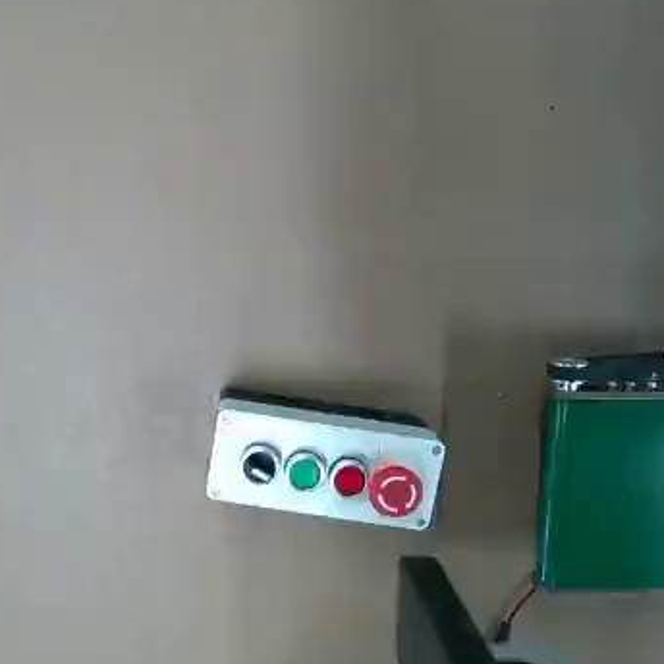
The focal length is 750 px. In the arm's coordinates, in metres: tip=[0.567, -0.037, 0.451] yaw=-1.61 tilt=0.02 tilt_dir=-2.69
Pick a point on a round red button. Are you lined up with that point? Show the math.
Round red button: at (394, 487)
Spot straight below the gripper: (217, 308)
Offset right in the picture ≈ 0.128 m
Offset up in the picture ≈ -0.119 m
Picture right, in the arm's axes = (cos(yaw), sin(yaw)) = (cos(-1.61), sin(-1.61)) = (-0.039, -0.999)
Picture up, in the arm's axes = (-sin(yaw), cos(yaw)) = (0.999, -0.039)
Move = offset right · picture right + offset up · picture up = 0.128 · (-0.039, -0.999) + (-0.119) · (0.999, -0.039) = (-0.124, -0.123) m
Target = tip + move = (0.567, -0.037) + (-0.124, -0.123) = (0.443, -0.160) m
Distance to move = √((-0.124)² + (-0.123)²) = 0.175 m
Lined up (within 0.02 m)? 0.175 ≥ 0.02, so no
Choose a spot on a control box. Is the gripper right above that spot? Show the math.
Control box: at (286, 454)
Spot straight below the gripper: (217, 308)
Offset right in the picture ≈ 0.052 m
Offset up in the picture ≈ -0.100 m
Picture right, in the arm's axes = (cos(yaw), sin(yaw)) = (cos(-1.61), sin(-1.61)) = (-0.039, -0.999)
Picture up, in the arm's axes = (-sin(yaw), cos(yaw)) = (0.999, -0.039)
Move = offset right · picture right + offset up · picture up = 0.052 · (-0.039, -0.999) + (-0.100) · (0.999, -0.039) = (-0.102, -0.048) m
Target = tip + move = (0.567, -0.037) + (-0.102, -0.048) = (0.465, -0.085) m
Distance to move = √((-0.102)² + (-0.048)²) = 0.113 m
Lined up (within 0.02 m)? 0.113 ≥ 0.02, so no
